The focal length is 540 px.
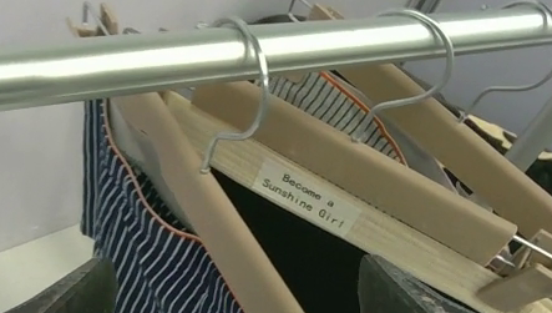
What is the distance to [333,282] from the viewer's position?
368 millimetres

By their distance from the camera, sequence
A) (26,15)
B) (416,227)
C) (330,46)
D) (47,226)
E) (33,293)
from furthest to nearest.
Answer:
(47,226) > (33,293) > (26,15) > (416,227) > (330,46)

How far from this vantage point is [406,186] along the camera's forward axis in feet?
0.96

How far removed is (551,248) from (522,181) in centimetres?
4.6

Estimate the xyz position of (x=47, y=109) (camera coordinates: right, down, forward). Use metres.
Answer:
(-0.252, -0.052, 0.584)

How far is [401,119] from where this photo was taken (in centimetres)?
35.8

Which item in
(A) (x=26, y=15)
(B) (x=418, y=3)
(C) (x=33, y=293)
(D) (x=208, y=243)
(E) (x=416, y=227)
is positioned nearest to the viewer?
(D) (x=208, y=243)

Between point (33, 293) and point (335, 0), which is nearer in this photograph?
point (33, 293)

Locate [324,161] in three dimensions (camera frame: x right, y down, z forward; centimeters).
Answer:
(2.7, 0.3, 30.7)

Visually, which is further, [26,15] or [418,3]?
[418,3]

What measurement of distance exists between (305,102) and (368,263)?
9.49 inches

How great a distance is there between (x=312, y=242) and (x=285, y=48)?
0.655 feet

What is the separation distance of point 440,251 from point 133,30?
1.360ft

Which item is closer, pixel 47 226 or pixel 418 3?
pixel 47 226

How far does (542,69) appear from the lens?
79.4cm

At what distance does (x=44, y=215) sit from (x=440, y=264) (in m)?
0.56

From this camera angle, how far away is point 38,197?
2.177ft

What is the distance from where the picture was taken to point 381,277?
4.78 inches

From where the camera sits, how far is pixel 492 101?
0.87m

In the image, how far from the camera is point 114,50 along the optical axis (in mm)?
177

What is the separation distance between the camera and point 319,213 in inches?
12.97

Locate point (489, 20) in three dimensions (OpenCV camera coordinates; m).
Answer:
(0.101, -0.064, 0.266)

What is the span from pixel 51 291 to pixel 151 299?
22.6 centimetres
